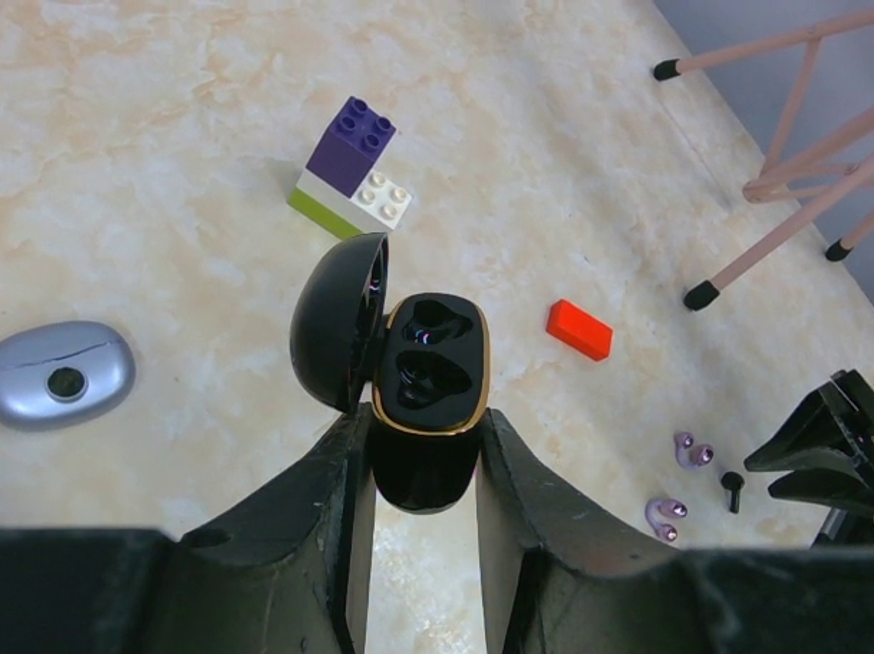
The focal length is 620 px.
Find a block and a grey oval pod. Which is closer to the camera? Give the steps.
Block: pixel (576, 329), depth ~ 45.8 cm
Grey oval pod: pixel (56, 373), depth ~ 27.5 cm
Comparison: 27.5 < 45.8
Closer to the camera: grey oval pod
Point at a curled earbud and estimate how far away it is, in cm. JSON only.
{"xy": [693, 455], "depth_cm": 47.6}
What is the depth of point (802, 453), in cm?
41.5
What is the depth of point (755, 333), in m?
0.584
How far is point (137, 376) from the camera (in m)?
0.317
